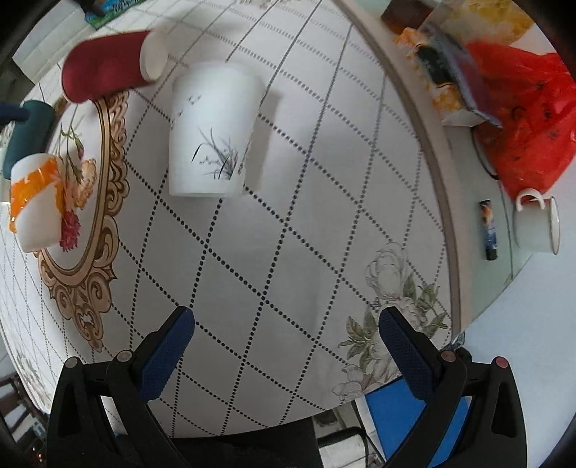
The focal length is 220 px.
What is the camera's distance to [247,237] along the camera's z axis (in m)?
0.151

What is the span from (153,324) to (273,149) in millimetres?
164

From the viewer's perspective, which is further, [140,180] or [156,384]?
[140,180]

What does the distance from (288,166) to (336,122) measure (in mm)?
58

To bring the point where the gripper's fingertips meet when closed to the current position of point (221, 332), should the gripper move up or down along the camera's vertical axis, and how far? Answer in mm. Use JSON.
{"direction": "down", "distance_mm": 29}

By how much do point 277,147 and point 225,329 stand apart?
13.9cm

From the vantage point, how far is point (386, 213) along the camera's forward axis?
16.7 cm

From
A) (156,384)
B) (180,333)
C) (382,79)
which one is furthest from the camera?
(382,79)

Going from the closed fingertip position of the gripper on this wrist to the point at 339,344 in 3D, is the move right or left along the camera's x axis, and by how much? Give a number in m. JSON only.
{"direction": "right", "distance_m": 0.043}

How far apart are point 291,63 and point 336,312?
21.4 centimetres

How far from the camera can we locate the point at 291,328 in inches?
6.25

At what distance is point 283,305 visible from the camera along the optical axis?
157 millimetres

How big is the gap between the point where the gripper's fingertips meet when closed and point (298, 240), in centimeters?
4.8

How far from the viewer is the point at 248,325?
0.507ft

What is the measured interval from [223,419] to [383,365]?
0.161m

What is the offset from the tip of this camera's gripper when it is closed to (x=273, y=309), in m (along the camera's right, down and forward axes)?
(-0.010, 0.011, 0.028)

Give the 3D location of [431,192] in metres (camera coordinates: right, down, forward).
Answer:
(0.139, -0.049, 0.175)

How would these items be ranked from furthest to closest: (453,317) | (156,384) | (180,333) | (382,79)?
(453,317) → (382,79) → (180,333) → (156,384)

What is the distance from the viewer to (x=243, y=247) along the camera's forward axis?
0.151 meters

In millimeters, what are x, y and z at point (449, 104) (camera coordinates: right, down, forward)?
(174, -149, 151)

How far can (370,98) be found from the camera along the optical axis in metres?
0.160

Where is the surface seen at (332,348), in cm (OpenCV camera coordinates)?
(3.9, 8.6, 16.6)

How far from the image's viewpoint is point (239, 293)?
0.153 m

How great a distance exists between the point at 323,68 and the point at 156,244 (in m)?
0.204

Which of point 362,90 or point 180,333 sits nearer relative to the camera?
point 180,333

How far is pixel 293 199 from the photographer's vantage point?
0.154 meters

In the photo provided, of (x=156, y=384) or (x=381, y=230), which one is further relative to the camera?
(x=381, y=230)
